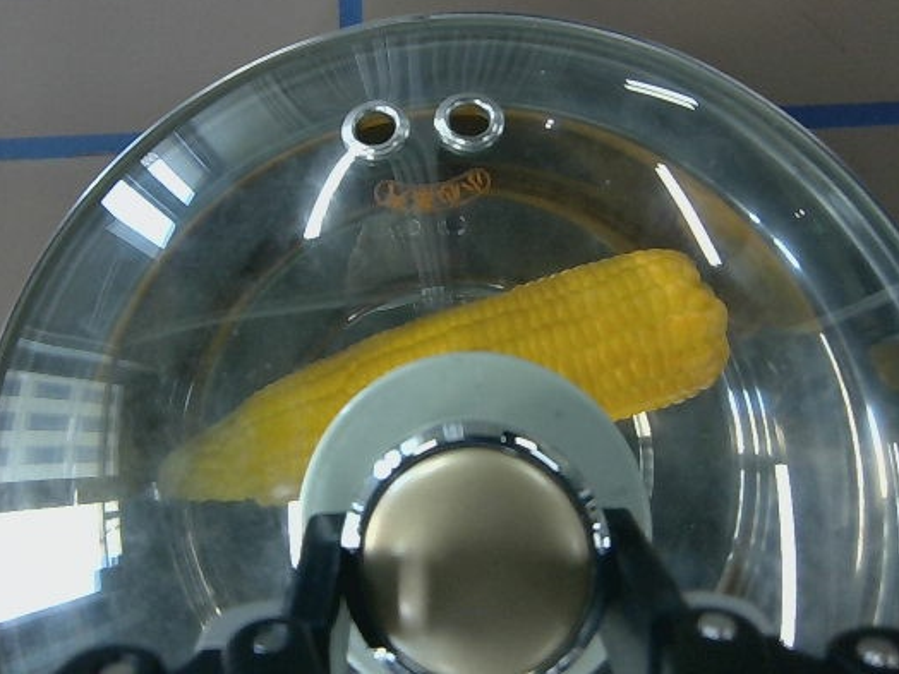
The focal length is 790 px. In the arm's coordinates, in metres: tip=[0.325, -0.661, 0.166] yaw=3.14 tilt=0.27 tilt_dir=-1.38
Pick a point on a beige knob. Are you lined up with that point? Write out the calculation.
Beige knob: pixel (472, 544)
Where the gripper would land: (469, 555)
Gap right in the picture: about 0.000 m
Gap up in the picture: about 0.007 m
Picture right, in the arm's axes = (cos(yaw), sin(yaw)) = (cos(3.14), sin(3.14)) = (-1.000, 0.002)
Picture up, in the arm's axes = (-sin(yaw), cos(yaw)) = (-0.002, -1.000)
Move = gap right * picture right + gap up * picture up = 0.000 * (-1.000, 0.002) + 0.007 * (-0.002, -1.000) = (0.000, -0.007) m
New position = tip + move = (0.325, -0.661) + (0.000, -0.007) = (0.325, -0.668) m
Distance to move = sqrt(0.000^2 + (-0.007)^2) = 0.007 m
Lined up (within 0.02 m)? 0.007 < 0.02, so yes
